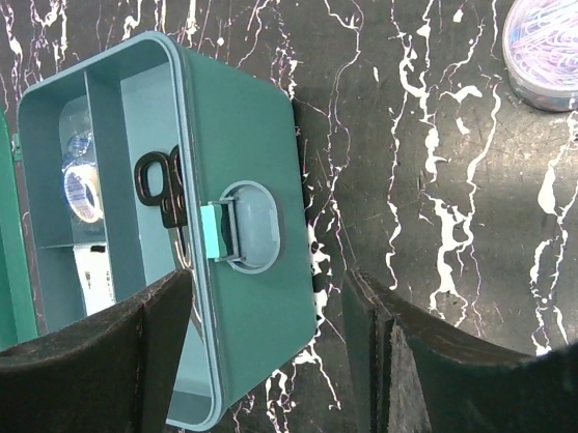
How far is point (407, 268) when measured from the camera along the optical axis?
0.282 metres

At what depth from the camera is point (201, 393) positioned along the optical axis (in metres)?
0.239

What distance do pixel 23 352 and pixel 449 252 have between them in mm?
250

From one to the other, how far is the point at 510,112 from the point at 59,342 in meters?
0.259

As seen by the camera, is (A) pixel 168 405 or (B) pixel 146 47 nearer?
(A) pixel 168 405

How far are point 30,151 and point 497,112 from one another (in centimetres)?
31.7

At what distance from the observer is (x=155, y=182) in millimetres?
254

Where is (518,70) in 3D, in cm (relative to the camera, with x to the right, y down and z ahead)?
(11.3, -7.2, 20.2)

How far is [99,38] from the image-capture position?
0.425 metres

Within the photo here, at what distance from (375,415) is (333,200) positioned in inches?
8.52

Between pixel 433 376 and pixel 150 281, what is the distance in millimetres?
230

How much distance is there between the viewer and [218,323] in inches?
8.30

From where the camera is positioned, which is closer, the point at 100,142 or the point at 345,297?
the point at 345,297

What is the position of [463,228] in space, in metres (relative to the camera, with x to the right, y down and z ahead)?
(0.112, 0.008, 0.262)

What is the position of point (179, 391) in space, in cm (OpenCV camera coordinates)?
(-6.9, 10.9, 25.0)

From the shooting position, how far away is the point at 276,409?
34.7 centimetres

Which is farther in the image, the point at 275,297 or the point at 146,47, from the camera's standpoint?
the point at 275,297

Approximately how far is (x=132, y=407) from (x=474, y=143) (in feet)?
0.795

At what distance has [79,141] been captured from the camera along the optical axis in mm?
286

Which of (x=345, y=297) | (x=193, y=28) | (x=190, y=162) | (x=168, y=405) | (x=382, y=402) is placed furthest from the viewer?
(x=193, y=28)

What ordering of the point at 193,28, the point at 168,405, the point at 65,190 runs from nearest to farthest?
the point at 168,405, the point at 65,190, the point at 193,28

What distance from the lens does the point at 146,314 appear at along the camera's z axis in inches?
3.79

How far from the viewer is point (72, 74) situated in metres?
0.248
